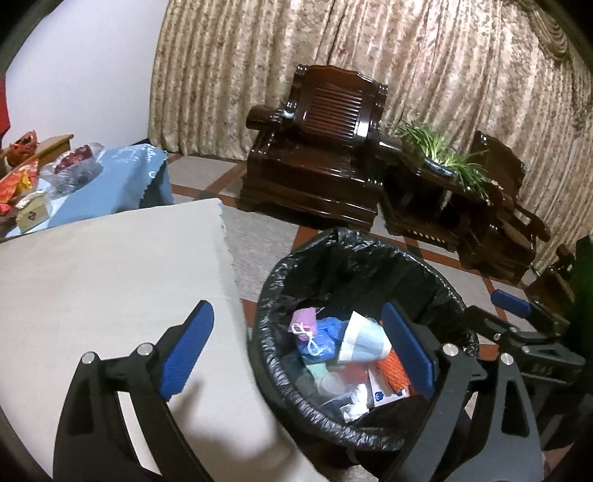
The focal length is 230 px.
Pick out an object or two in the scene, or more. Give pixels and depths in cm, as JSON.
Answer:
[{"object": "table", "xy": [111, 267], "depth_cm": 27.9}, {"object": "black bag", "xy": [334, 430], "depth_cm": 16.3}]

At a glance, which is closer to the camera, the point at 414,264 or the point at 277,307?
the point at 277,307

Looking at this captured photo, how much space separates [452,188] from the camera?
121.0cm

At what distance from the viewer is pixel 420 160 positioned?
129.7 cm

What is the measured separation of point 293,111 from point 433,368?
1.74 m

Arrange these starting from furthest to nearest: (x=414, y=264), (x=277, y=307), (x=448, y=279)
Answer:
1. (x=448, y=279)
2. (x=414, y=264)
3. (x=277, y=307)

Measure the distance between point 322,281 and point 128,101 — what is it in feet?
7.90

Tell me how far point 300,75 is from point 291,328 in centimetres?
169.2

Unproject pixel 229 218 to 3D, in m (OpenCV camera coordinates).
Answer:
(-0.402, -0.149, 1.287)

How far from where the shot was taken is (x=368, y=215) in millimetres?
1215

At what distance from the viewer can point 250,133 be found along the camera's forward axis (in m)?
1.88

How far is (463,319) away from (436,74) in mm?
2036

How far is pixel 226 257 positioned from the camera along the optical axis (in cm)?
37.3

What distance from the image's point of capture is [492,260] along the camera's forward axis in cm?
125.4

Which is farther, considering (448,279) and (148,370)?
(448,279)

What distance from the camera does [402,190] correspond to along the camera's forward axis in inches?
55.20

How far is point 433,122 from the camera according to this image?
4.730ft

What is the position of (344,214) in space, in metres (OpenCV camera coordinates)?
(0.251, -0.159, 1.236)
